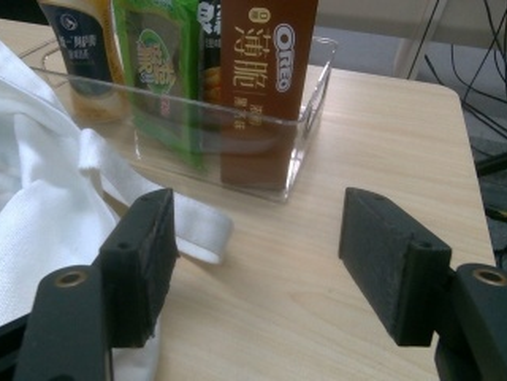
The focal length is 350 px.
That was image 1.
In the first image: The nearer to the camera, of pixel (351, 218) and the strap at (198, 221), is pixel (351, 218).
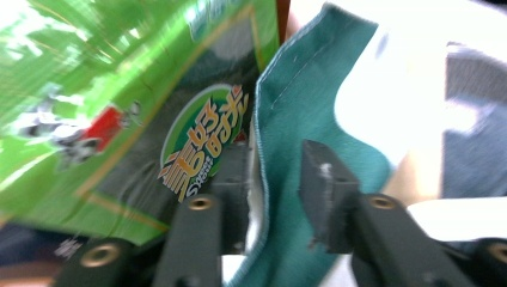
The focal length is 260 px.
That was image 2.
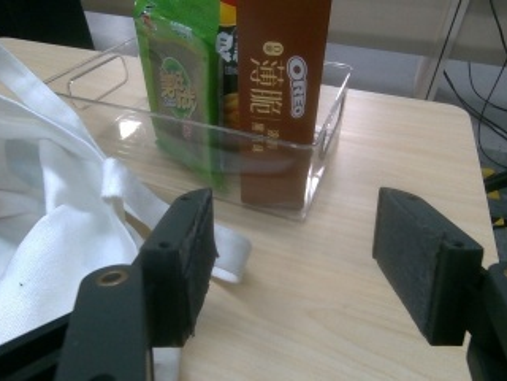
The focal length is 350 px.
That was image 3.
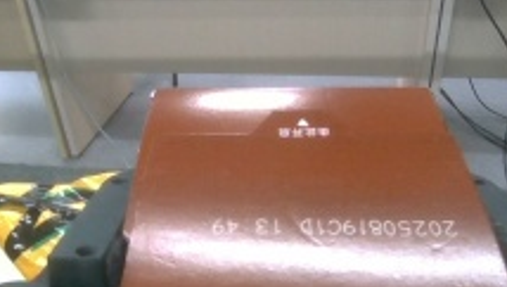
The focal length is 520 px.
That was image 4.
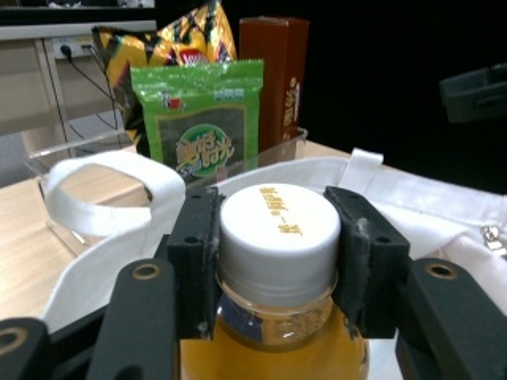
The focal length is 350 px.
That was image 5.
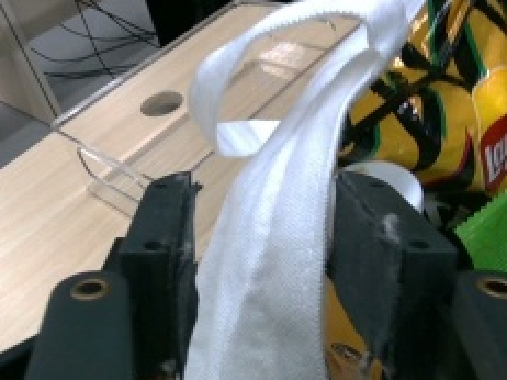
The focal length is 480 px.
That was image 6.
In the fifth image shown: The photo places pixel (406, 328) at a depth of 0.068 m.
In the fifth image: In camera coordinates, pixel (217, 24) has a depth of 0.369 m.
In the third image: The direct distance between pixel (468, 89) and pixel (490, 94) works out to 0.108 m.
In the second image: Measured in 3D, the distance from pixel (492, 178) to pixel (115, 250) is 0.282 m.
